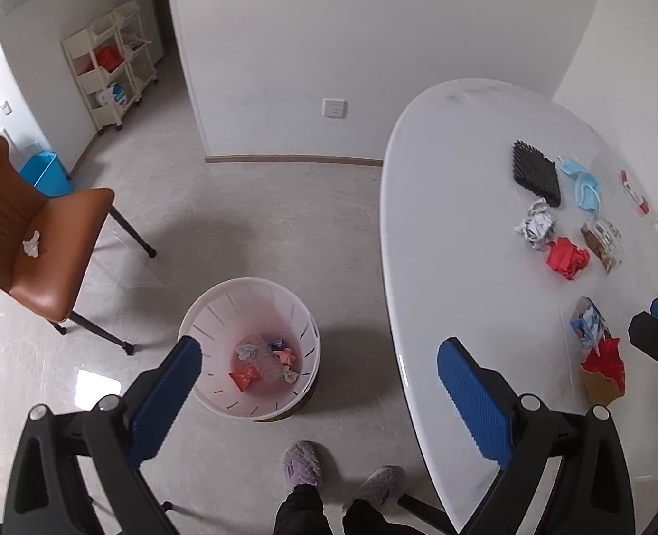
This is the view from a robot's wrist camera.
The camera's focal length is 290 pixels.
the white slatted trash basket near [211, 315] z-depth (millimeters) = 547
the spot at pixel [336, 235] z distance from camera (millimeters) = 1237
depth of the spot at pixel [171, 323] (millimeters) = 1000
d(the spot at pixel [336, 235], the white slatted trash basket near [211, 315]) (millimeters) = 776
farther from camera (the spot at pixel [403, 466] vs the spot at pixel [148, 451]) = spot at pixel [403, 466]
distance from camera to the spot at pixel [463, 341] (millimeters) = 276
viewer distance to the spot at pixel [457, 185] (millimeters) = 378
